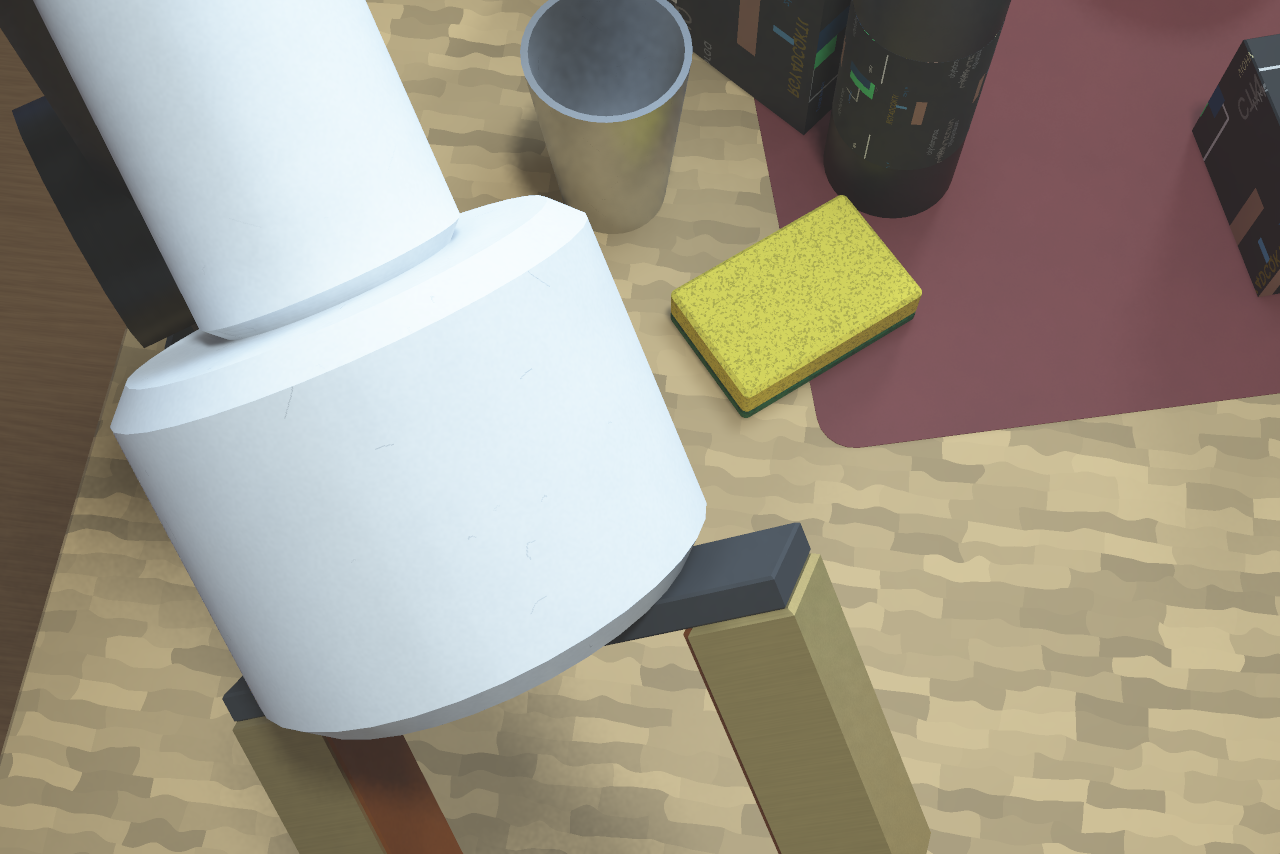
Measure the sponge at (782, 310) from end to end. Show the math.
Actual size ≈ 9.5 cm
Opposite edges: (700, 360), (887, 247)
Size in pixels = sqrt((887 - 700)^2 + (360 - 247)^2) = 218 px
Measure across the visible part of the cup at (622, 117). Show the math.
Actual size ≈ 5.7 cm
Opposite edges: (537, 117), (680, 117)
Size in pixels = 680 - 537 = 143 px
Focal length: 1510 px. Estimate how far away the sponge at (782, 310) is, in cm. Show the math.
Distance = focal length * actual size / size in pixels = 1510 * 9.5 / 218 = 65.8 cm
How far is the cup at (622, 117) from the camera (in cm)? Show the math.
Distance = focal length * actual size / size in pixels = 1510 * 5.7 / 143 = 60.2 cm
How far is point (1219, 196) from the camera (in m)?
0.685
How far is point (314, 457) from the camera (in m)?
0.211
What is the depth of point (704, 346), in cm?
64.0
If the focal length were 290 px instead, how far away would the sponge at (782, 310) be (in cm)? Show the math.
Distance = focal length * actual size / size in pixels = 290 * 9.5 / 218 = 12.6 cm
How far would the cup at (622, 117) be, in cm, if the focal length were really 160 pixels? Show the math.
Distance = focal length * actual size / size in pixels = 160 * 5.7 / 143 = 6.4 cm
